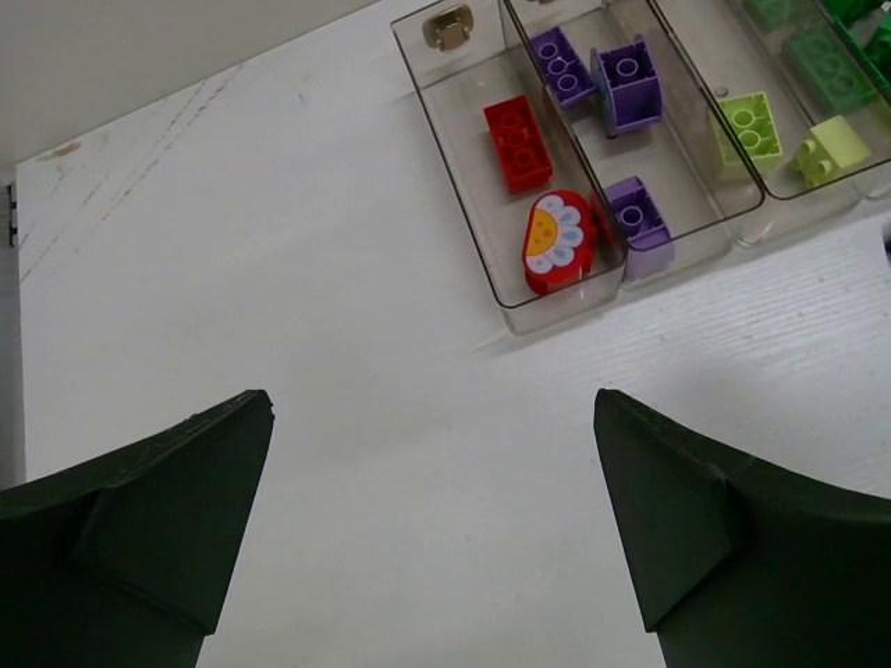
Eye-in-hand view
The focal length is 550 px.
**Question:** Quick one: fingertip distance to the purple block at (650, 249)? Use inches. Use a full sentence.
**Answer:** Measured at the fingertips, my distance to the purple block at (650, 249) is 7.9 in.

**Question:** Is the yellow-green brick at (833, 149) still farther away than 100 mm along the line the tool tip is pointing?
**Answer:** yes

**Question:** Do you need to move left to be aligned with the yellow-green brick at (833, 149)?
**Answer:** no

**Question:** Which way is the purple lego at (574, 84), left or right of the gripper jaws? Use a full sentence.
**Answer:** Compared with the jaws, the purple lego at (574, 84) is off to the right.

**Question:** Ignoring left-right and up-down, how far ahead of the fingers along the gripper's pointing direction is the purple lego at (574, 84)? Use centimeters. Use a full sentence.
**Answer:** The forward offset of the purple lego at (574, 84) from the gripper's fingertips along the gripper's axis is 29.9 cm.

